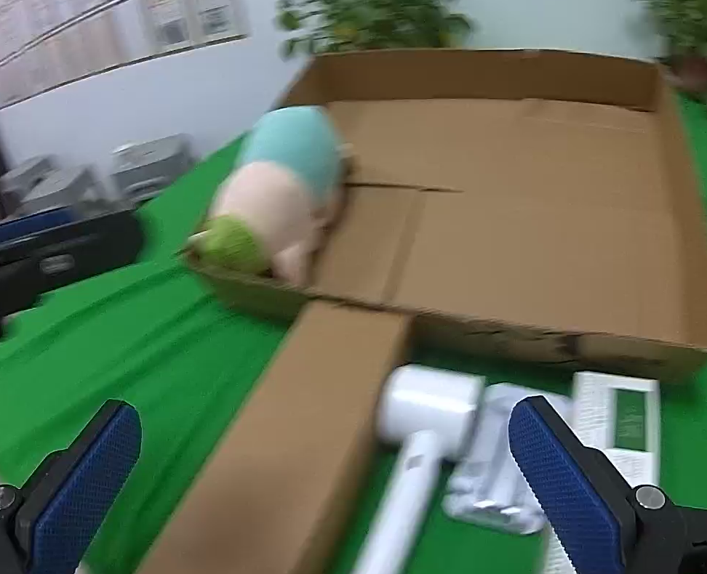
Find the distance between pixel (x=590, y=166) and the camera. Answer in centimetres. 35.3
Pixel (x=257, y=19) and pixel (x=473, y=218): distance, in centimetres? 126.4
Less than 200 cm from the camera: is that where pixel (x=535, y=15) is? yes
